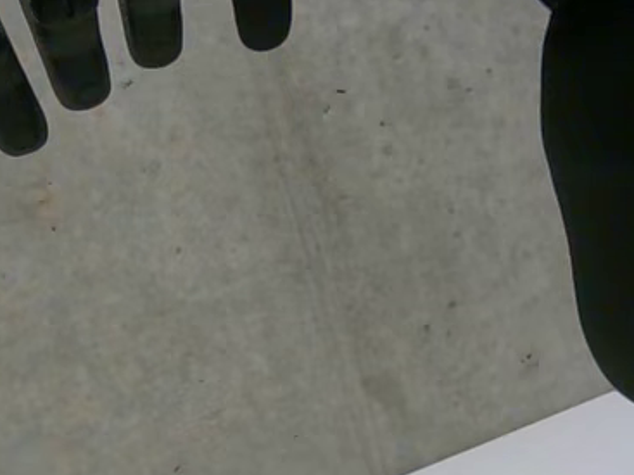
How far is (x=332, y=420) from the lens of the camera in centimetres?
73.2

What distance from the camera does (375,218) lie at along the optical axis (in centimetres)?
74.6

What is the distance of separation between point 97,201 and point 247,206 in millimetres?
151

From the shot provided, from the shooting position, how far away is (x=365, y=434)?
0.742m

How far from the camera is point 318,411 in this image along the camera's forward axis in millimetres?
728

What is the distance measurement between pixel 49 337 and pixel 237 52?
0.344m

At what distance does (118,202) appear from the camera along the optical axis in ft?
2.209

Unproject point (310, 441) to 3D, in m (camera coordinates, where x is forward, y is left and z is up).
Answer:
(0.725, 0.008, -0.223)

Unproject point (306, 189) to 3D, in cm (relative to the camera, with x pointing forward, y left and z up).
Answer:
(72.5, 1.2, 5.0)

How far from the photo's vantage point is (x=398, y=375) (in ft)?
2.469

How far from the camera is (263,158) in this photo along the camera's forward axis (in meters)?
0.714

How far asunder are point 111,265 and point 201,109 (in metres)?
0.181

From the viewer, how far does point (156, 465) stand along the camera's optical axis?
2.234ft

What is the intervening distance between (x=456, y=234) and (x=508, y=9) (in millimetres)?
255

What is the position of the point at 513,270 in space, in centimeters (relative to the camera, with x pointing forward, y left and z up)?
(79.0, -22.5, -3.9)

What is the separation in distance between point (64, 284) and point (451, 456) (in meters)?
0.467

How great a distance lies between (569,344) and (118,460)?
0.532 m

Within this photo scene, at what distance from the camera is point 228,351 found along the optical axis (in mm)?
702
